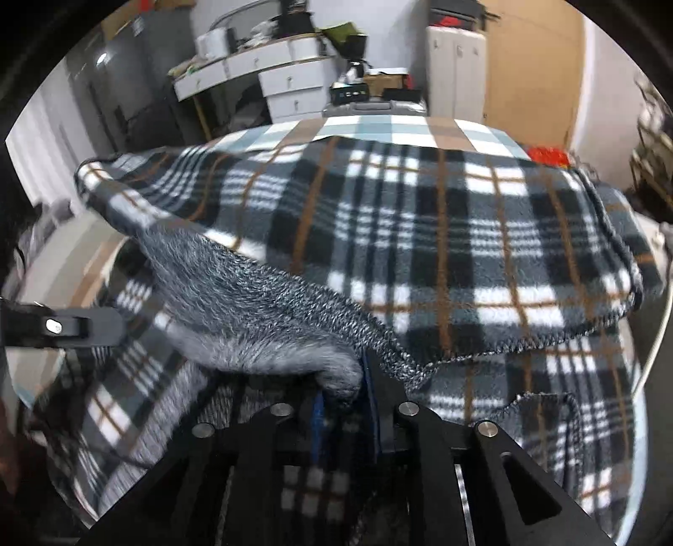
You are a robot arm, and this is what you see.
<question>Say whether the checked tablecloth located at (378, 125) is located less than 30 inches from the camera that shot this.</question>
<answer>yes</answer>
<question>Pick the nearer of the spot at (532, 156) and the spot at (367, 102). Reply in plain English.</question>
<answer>The spot at (367, 102) is the nearer one.</answer>
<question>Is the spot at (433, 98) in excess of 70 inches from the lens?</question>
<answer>no</answer>
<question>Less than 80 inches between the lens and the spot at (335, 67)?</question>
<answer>yes</answer>
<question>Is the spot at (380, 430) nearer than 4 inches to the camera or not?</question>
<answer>yes</answer>
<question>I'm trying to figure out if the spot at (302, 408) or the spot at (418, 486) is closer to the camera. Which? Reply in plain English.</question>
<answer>That's the spot at (418, 486).</answer>
